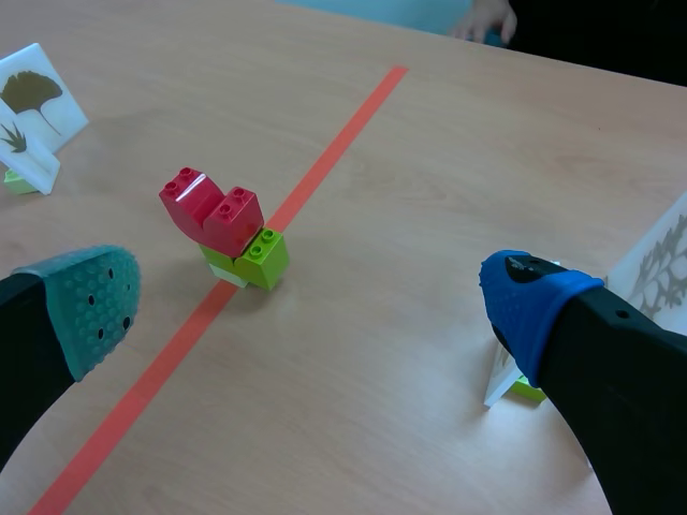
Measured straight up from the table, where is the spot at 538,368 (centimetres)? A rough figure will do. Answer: 22cm
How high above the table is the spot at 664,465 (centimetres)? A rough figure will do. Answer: 24cm
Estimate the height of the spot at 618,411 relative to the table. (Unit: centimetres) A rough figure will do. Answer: 24cm
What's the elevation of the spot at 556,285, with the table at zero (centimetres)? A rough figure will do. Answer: 24cm
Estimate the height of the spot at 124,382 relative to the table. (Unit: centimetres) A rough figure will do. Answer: 0cm
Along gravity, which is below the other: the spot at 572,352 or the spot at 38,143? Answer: The spot at 38,143
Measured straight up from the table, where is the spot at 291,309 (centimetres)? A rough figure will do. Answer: 0cm
